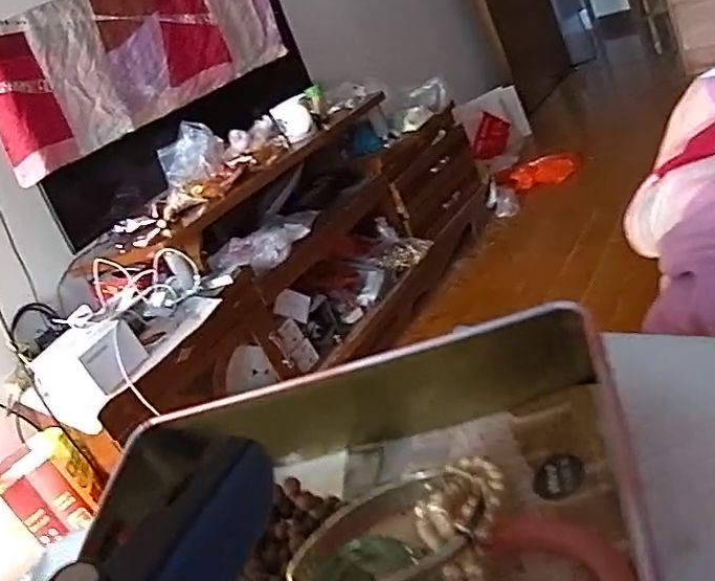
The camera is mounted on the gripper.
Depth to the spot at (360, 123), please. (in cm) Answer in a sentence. The distance from the camera to the spot at (360, 123) is 169.2 centimetres.
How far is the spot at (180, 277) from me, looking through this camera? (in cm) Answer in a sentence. Seen from the camera, the spot at (180, 277) lies at a depth of 123.4 centimetres.
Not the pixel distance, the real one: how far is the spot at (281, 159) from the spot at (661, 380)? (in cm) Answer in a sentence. The segment joining the spot at (281, 159) and the spot at (661, 380) has a length of 123.4 centimetres.
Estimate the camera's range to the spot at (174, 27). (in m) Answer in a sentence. From where the picture was taken, the spot at (174, 27) is about 1.511 metres away.
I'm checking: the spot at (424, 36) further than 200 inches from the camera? No
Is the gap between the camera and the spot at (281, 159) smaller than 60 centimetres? No
